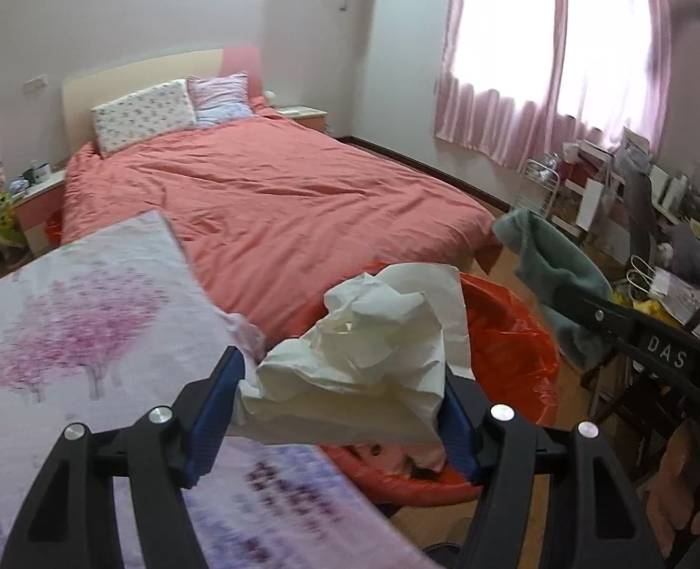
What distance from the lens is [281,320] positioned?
64.5 cm

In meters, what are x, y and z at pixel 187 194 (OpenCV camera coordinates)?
(-0.592, -0.327, 1.022)

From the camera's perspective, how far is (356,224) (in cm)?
91.3

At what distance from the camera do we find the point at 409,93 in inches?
94.05

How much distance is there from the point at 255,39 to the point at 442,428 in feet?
8.858

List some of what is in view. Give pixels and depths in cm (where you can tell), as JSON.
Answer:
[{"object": "coral duvet", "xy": [283, 195], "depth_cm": 105.9}, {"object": "cloth", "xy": [552, 268], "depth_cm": 15.8}, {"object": "big crumpled white paper", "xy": [371, 335], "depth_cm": 9.5}, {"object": "pink floral cover", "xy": [50, 351]}, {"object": "orange-red plastic bag", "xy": [506, 345], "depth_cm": 33.0}]

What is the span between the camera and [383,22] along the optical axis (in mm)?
2160

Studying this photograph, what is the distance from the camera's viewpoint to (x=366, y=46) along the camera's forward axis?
241.4cm

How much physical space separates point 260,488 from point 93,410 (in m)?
0.157

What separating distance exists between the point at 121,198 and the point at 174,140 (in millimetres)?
744

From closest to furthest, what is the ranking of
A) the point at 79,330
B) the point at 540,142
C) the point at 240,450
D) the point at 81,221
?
the point at 240,450, the point at 79,330, the point at 81,221, the point at 540,142

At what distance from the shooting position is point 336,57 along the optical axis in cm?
240.0

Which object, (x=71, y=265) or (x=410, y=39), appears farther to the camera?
(x=410, y=39)

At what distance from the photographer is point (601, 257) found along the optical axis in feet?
4.416

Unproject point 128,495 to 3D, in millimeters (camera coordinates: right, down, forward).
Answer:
(-152, 151, 145)

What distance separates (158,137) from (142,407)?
1934mm

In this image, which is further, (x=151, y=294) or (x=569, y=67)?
(x=569, y=67)

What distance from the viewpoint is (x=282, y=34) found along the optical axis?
1.951 metres
